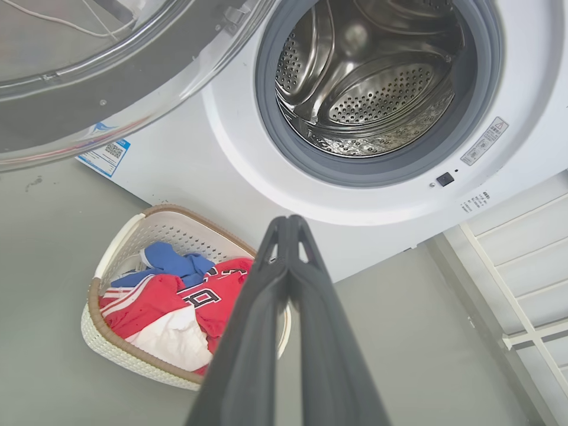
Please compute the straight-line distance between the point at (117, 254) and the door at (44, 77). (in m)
0.245 meters
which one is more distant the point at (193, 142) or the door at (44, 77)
The point at (193, 142)
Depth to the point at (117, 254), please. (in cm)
41.2 centimeters
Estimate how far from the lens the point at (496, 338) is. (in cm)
161.2 centimeters
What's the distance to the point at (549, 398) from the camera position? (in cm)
145.9 centimeters
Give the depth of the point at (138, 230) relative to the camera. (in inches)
18.6 inches
